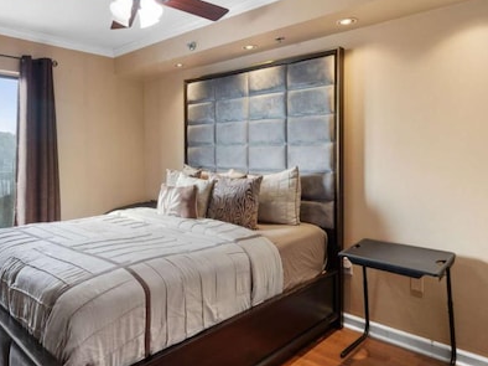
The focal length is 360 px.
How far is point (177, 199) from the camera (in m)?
3.002
